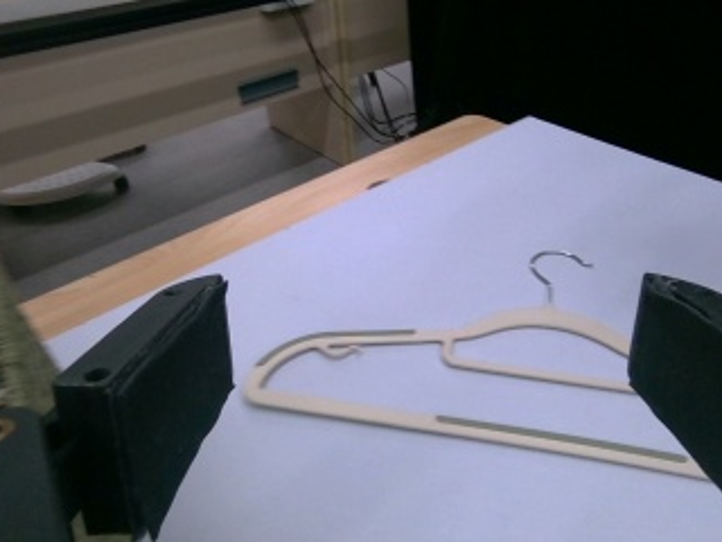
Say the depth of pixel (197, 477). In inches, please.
approximately 11.8 in

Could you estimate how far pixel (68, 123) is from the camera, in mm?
approximately 1277 mm

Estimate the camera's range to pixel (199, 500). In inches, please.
approximately 11.3 in

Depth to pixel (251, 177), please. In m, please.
approximately 1.873 m

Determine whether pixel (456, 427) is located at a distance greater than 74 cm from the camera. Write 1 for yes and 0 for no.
0

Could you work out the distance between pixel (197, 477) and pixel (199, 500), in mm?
approximately 15 mm

